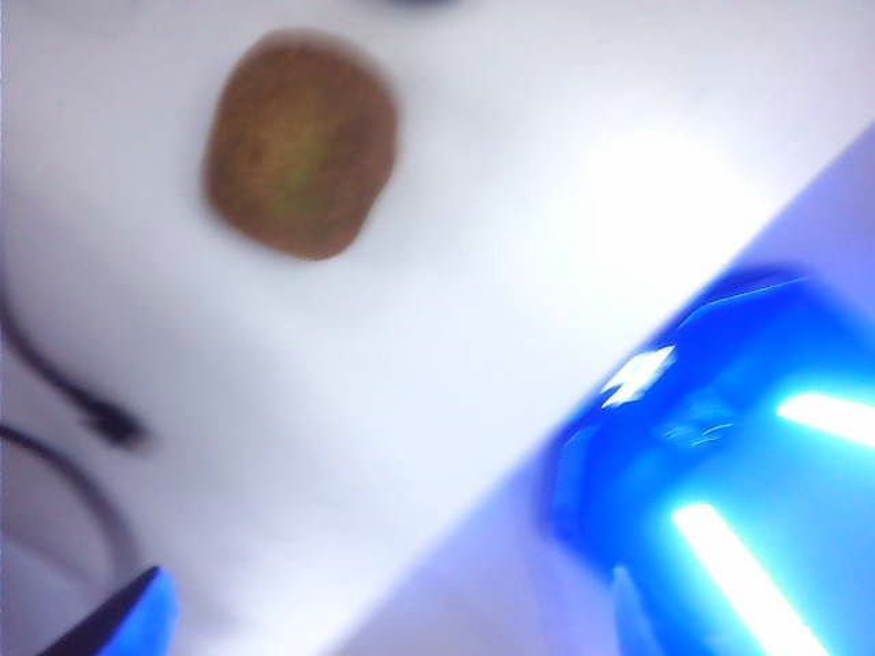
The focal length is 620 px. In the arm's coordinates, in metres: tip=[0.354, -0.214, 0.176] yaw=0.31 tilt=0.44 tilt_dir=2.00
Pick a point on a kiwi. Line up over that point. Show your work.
Kiwi: pixel (305, 123)
Going straight down, the gripper lands at: (445, 402)
Gap right in the image ~ -0.040 m
Gap up in the image ~ 0.091 m
Image right, in the arm's axes = (cos(yaw), sin(yaw)) = (cos(0.31), sin(0.31)) = (0.952, 0.305)
Image up, in the arm's axes = (-sin(yaw), cos(yaw)) = (-0.305, 0.952)
Move = gap right * image right + gap up * image up = -0.040 * (0.952, 0.305) + 0.091 * (-0.305, 0.952) = (-0.066, 0.074) m
Goal = tip + move = (0.354, -0.214) + (-0.066, 0.074) = (0.288, -0.140) m
Length of the move = sqrt((-0.066)**2 + 0.074**2) = 0.099 m
Already lined up (within 0.02 m)? 0.099 >= 0.02, so no
